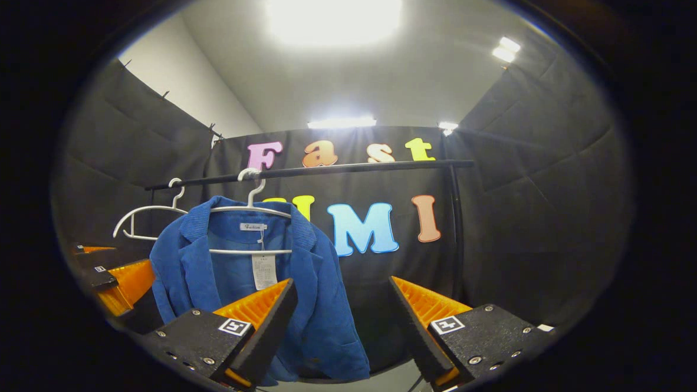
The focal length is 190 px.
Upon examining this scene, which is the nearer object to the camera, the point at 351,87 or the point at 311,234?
the point at 311,234

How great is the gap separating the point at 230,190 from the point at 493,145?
152.6cm

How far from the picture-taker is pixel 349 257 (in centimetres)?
89.4

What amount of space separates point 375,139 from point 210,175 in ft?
3.900

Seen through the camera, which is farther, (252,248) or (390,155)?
(390,155)

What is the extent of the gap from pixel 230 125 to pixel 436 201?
2837 millimetres

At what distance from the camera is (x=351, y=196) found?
3.422 ft

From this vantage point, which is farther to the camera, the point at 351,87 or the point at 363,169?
the point at 351,87

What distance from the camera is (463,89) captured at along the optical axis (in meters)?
2.025

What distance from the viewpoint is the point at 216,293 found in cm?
20.6

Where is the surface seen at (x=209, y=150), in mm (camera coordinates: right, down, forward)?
(-1070, -404, 1139)

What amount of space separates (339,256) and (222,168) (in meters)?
1.018

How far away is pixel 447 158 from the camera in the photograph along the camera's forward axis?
112.3cm

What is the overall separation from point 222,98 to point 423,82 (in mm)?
2814

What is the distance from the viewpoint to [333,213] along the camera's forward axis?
100.1 cm

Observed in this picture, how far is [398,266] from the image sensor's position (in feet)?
2.878

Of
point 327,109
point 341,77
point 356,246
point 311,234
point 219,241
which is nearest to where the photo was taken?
point 219,241

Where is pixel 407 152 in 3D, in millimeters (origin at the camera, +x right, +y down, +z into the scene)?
(390, -326, 1186)

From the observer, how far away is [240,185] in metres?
1.088

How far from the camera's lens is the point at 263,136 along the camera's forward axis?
1213 mm

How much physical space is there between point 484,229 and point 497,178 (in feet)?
0.903

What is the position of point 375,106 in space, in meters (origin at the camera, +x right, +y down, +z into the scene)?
(0.443, -1.588, 2.670)

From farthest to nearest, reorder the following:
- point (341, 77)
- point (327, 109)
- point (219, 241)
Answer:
1. point (327, 109)
2. point (341, 77)
3. point (219, 241)
